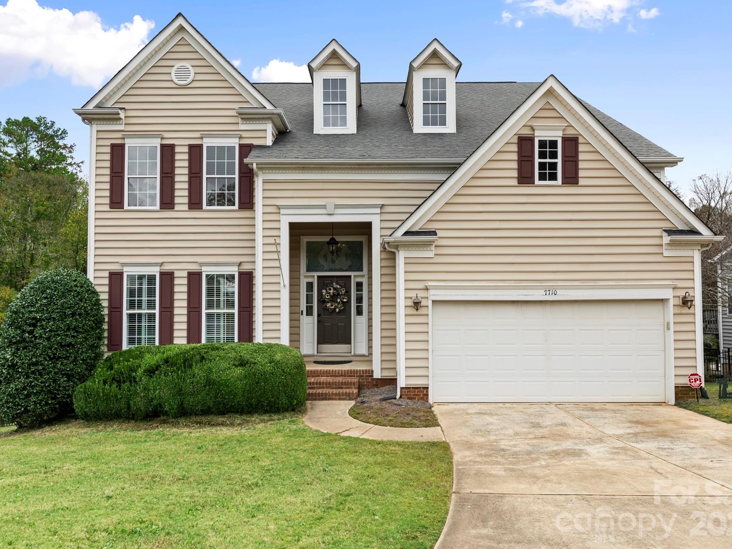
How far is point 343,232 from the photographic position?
13.6m

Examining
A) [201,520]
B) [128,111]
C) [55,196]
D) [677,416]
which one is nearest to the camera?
[201,520]

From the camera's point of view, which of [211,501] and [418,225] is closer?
[211,501]

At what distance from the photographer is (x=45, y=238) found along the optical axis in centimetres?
2473

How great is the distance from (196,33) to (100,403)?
9.03 m

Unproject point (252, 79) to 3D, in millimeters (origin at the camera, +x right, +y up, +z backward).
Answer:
(-5067, 8727, -22004)

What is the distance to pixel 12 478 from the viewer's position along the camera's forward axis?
630cm

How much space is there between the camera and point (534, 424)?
8.76 m

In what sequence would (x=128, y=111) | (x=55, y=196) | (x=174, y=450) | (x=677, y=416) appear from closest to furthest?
(x=174, y=450) → (x=677, y=416) → (x=128, y=111) → (x=55, y=196)

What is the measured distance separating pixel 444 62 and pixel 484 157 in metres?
4.43

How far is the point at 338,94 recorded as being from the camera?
13.5 m

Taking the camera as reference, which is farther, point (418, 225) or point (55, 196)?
point (55, 196)

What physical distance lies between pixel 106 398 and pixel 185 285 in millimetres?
3472

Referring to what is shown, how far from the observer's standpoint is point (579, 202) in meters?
10.6

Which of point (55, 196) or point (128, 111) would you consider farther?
point (55, 196)

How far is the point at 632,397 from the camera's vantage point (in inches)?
413

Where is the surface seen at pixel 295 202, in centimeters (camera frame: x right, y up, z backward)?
(-172, 178, -1212)

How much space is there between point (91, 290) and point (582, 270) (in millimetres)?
11118

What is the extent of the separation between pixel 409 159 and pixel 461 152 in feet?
4.51

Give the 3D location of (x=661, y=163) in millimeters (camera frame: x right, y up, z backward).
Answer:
(7325, 2756, -12245)

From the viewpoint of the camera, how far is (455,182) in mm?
10472

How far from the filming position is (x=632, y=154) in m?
10.4

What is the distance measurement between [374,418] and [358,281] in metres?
5.19
